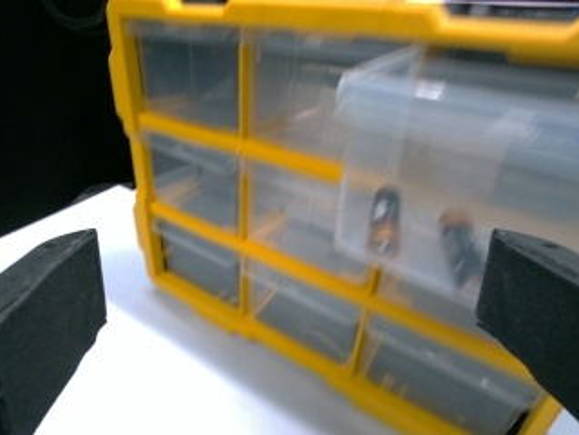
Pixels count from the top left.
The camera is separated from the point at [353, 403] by 0.35 metres.
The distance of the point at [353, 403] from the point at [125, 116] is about 0.33 metres.
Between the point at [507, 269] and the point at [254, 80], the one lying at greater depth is the point at [254, 80].
